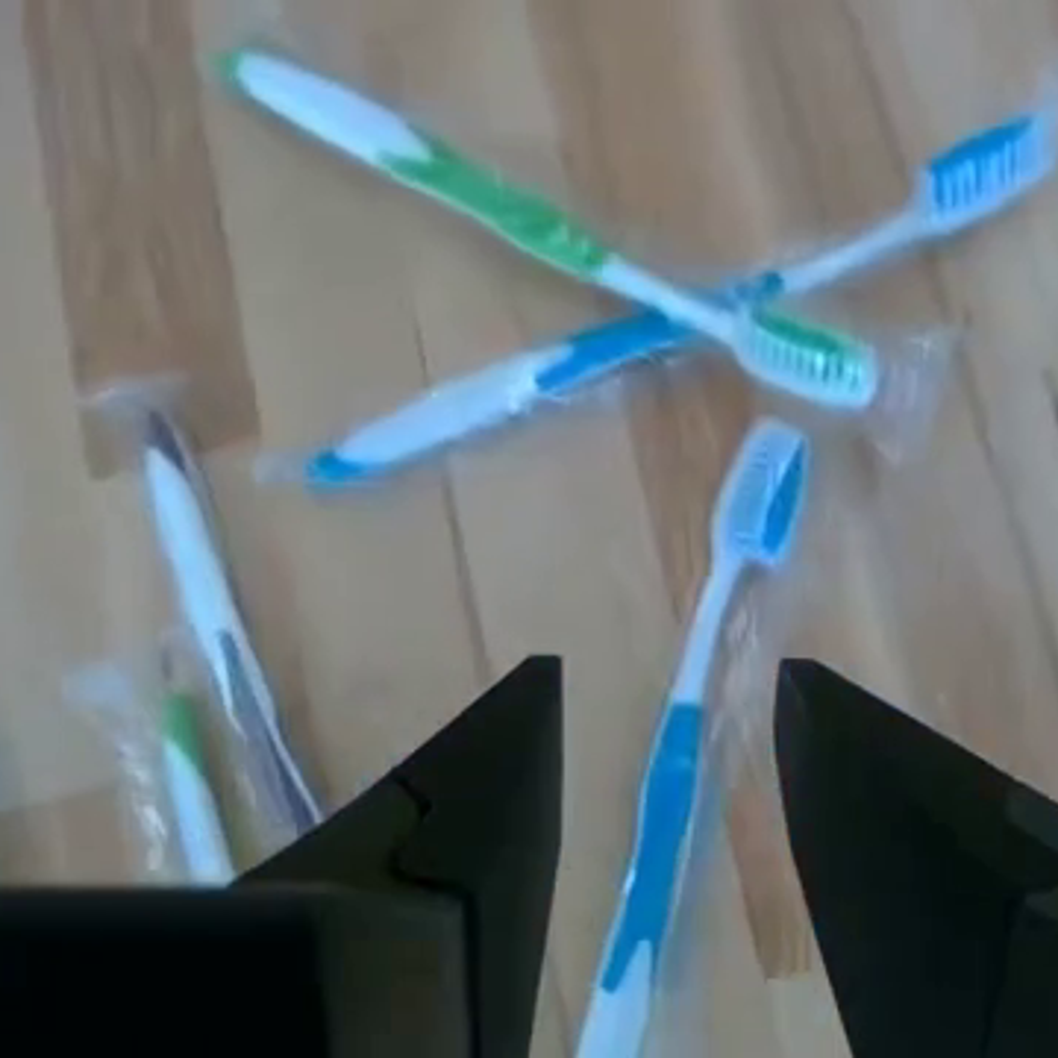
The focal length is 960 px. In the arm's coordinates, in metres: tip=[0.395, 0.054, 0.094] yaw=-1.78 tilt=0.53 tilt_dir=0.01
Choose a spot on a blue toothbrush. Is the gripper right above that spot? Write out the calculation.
Blue toothbrush: pixel (674, 733)
Going straight down, the gripper lands at: (686, 692)
Gap right in the picture: about -0.003 m
Gap up in the picture: about -0.009 m
Picture right, in the arm's axes = (cos(yaw), sin(yaw)) = (cos(-1.78), sin(-1.78)) = (-0.208, -0.978)
Picture up, in the arm's axes = (-sin(yaw), cos(yaw)) = (0.978, -0.208)
Move = gap right * picture right + gap up * picture up = -0.003 * (-0.208, -0.978) + (-0.009) * (0.978, -0.208) = (-0.008, 0.005) m
New position = tip + move = (0.395, 0.054) + (-0.008, 0.005) = (0.387, 0.059) m
Length of the move = sqrt((-0.008)^2 + 0.005^2) = 0.009 m
Lined up (within 0.02 m)? 0.009 < 0.02, so yes
